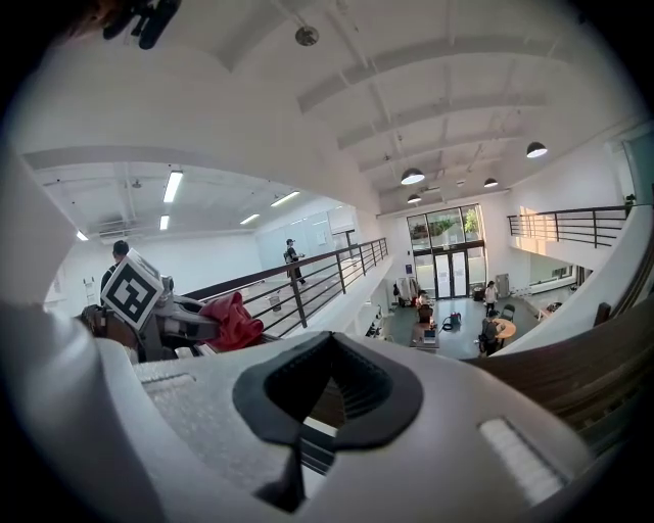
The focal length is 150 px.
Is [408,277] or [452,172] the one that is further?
[408,277]

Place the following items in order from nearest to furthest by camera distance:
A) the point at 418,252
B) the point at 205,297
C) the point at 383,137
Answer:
the point at 205,297 → the point at 383,137 → the point at 418,252

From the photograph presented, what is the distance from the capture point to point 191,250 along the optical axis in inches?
182.95

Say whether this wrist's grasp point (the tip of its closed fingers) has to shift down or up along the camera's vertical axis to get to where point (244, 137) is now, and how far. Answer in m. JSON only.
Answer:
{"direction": "up", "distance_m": 1.340}

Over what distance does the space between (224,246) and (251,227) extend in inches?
63.34

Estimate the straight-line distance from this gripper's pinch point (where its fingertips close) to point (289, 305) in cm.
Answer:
364.0

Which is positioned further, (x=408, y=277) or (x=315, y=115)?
(x=408, y=277)

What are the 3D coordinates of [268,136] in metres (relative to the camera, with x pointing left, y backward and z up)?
(0.801, -1.552, 1.511)

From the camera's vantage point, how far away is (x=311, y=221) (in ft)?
17.728

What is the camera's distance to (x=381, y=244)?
6.501 metres

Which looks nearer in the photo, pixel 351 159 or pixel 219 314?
pixel 219 314

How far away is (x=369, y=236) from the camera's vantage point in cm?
540.8

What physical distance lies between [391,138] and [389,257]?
15.169 ft

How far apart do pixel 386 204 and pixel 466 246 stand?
4182mm

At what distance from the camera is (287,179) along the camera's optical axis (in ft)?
6.395

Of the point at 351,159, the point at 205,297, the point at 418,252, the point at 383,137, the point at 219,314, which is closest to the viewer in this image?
the point at 219,314

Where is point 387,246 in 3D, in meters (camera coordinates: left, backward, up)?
(-2.646, -7.126, 0.509)

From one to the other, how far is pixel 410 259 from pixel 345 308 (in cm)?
557.6

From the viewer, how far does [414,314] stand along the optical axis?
6.094 metres

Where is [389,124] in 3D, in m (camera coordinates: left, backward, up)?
(-1.293, -2.718, 3.009)

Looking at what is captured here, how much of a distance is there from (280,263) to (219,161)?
5459 mm

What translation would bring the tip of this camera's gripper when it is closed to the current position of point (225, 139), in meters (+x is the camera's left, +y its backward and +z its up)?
(1.020, -0.979, 1.185)

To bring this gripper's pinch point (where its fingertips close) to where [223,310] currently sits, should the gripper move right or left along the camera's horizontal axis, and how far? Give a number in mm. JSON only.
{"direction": "left", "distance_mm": 159}

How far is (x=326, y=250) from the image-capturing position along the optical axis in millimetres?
5257

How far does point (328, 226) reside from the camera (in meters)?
5.118

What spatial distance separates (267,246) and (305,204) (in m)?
2.659

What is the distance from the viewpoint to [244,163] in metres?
1.313
